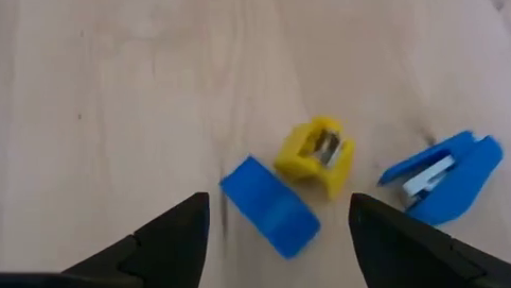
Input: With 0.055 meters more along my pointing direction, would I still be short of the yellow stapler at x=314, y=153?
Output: no
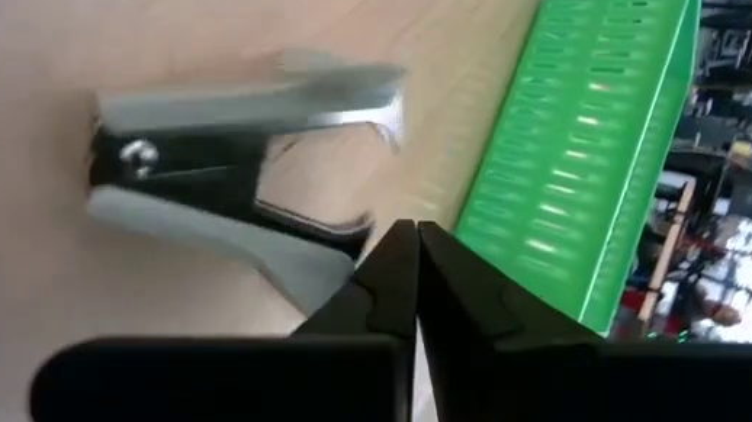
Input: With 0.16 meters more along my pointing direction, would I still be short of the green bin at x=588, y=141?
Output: no
